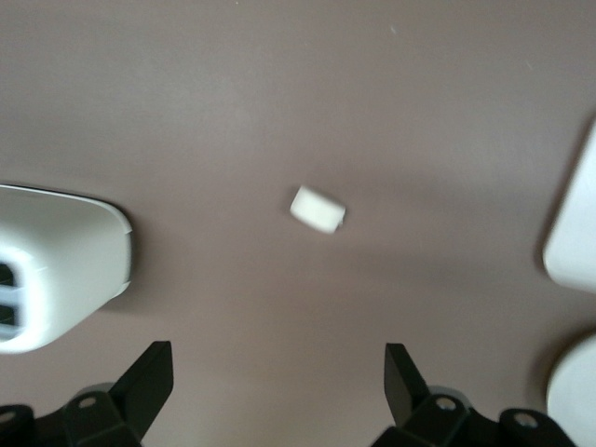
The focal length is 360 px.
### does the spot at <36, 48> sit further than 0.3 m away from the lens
Yes.

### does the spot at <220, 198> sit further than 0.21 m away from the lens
Yes.

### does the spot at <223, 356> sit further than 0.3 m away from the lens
Yes.

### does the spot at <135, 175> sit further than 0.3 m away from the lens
Yes.

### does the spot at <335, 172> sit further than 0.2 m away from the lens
Yes.

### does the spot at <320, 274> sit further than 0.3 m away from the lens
Yes.

